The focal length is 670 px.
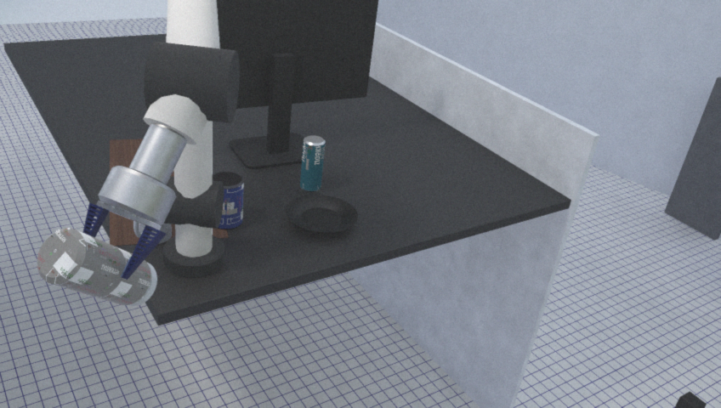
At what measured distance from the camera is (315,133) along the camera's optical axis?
6.511 feet

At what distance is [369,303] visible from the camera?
274.1 centimetres

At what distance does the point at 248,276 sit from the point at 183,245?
143 millimetres

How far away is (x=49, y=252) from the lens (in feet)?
2.420

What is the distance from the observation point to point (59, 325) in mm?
2425

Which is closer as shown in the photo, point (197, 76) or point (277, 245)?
point (197, 76)

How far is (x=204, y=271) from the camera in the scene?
4.333 feet

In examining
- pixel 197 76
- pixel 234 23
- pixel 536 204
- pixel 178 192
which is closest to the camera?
pixel 197 76

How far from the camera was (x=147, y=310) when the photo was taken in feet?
8.355

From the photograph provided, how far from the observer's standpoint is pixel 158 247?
4.586ft

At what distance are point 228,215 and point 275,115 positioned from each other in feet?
1.310

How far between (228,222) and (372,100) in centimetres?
95.3

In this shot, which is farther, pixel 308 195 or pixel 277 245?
pixel 308 195

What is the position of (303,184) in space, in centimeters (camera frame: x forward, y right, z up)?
(166.7, -14.0, 5.0)

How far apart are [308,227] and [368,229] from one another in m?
0.143

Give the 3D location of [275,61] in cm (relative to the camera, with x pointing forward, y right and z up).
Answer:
(168.4, -21.4, 35.7)

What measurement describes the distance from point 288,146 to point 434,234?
50.3cm

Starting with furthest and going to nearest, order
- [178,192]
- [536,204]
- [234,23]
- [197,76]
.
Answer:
1. [536,204]
2. [234,23]
3. [178,192]
4. [197,76]

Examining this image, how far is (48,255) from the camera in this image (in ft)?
2.419

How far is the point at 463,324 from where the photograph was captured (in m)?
2.298

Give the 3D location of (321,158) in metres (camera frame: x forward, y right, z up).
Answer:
(1.639, -0.094, 0.111)

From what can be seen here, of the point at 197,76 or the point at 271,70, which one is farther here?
the point at 271,70

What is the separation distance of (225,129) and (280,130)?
23.1 cm
